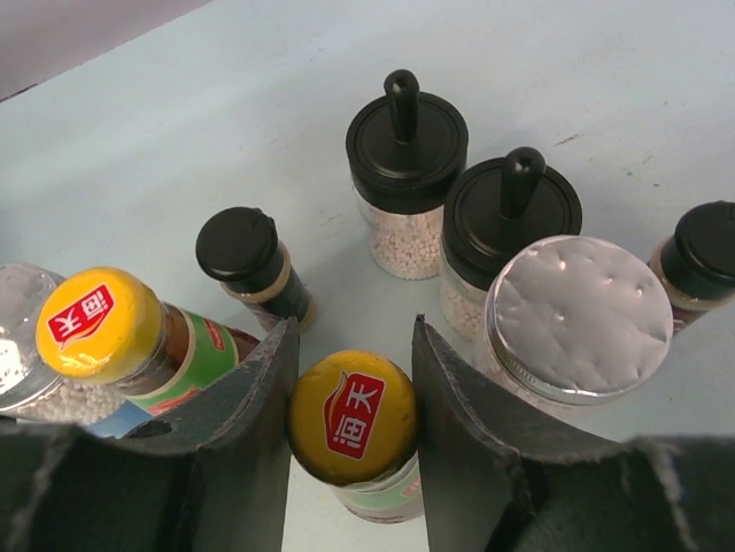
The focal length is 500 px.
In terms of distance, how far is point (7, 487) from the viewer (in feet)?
0.104

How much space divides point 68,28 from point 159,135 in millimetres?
207

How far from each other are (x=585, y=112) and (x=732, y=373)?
0.669ft

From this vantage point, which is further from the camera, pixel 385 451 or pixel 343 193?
pixel 343 193

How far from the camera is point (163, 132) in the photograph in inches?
16.39

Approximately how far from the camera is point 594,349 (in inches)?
6.15

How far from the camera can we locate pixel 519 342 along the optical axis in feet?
0.527

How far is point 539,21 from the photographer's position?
0.413m

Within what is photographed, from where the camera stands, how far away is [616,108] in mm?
370

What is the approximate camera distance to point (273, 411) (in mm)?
96

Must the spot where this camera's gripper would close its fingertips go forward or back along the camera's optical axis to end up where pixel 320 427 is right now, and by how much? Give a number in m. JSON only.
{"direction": "back", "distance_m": 0.033}

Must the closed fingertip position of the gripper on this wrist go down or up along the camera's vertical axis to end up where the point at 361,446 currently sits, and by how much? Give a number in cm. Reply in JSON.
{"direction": "down", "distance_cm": 2.3}

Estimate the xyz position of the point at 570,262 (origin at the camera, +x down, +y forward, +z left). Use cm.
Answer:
(-0.4, 16.9, -6.9)

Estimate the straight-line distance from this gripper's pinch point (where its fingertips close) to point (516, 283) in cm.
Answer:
5.9

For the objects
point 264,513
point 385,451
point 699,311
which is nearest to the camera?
point 264,513

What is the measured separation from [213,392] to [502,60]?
1.285ft

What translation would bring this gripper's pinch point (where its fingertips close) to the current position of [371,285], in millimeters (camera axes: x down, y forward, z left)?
(-10, 187, -6)

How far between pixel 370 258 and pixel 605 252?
0.635ft

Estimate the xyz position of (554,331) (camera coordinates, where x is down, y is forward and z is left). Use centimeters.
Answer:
(1.8, 16.0, -6.0)

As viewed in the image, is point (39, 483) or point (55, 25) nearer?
point (39, 483)

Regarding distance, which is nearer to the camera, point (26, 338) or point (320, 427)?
point (320, 427)

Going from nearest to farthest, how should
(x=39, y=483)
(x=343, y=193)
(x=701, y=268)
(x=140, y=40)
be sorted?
(x=39, y=483) < (x=701, y=268) < (x=343, y=193) < (x=140, y=40)

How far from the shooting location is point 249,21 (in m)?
0.457

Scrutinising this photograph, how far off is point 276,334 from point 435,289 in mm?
213

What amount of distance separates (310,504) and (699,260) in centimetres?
23.5

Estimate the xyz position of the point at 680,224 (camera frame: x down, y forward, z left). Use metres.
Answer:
(-0.023, 0.221, -0.140)

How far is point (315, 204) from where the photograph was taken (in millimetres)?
368
